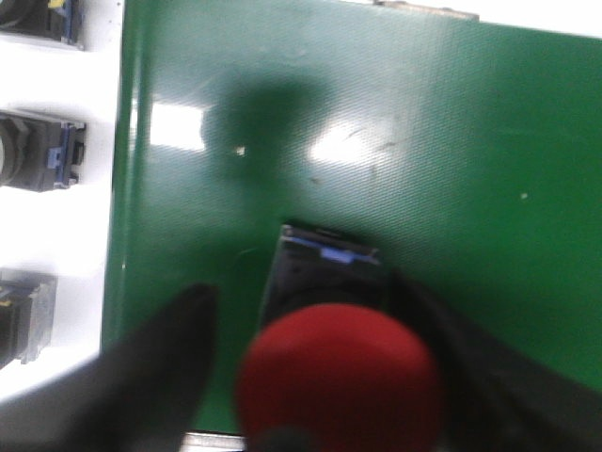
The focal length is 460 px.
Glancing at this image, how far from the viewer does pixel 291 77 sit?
14.6 centimetres

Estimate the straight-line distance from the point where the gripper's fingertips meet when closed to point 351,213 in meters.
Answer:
0.051

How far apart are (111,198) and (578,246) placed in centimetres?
15.7

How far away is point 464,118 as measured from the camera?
0.491 feet

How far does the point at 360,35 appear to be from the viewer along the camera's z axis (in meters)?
0.144

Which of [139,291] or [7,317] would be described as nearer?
[139,291]

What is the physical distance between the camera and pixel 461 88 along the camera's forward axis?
0.148 meters

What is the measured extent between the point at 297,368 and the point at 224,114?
0.088 m

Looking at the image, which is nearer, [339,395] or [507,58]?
[339,395]

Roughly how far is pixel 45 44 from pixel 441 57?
0.539ft

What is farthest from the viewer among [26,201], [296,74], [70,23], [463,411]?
[26,201]

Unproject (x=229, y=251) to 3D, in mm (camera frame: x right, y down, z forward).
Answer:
(-24, 15, 154)

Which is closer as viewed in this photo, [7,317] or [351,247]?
[351,247]

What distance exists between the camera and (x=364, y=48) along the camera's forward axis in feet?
0.475

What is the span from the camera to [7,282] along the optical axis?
0.214 meters

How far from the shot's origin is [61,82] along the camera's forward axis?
209mm

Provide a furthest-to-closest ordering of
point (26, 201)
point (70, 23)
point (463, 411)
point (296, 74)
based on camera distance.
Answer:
point (26, 201), point (70, 23), point (296, 74), point (463, 411)

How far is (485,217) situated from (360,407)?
9.3cm

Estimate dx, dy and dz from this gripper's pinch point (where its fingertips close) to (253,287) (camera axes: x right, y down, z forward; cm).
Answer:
(-1.6, -0.6, 4.0)

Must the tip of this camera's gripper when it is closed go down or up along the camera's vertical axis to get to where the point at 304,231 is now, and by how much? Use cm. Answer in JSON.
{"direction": "up", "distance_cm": 2.5}

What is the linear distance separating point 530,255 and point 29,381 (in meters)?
0.236

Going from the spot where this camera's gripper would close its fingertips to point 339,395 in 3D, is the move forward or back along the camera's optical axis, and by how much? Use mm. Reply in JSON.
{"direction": "back", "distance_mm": 32}

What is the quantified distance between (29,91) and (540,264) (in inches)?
8.68

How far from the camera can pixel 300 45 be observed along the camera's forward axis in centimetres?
14.4

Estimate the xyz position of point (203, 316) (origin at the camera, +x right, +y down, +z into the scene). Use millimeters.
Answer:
(-22, 25, 106)

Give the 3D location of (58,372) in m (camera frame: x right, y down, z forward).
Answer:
(-0.120, 0.082, 0.232)

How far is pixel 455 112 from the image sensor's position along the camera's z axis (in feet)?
0.490
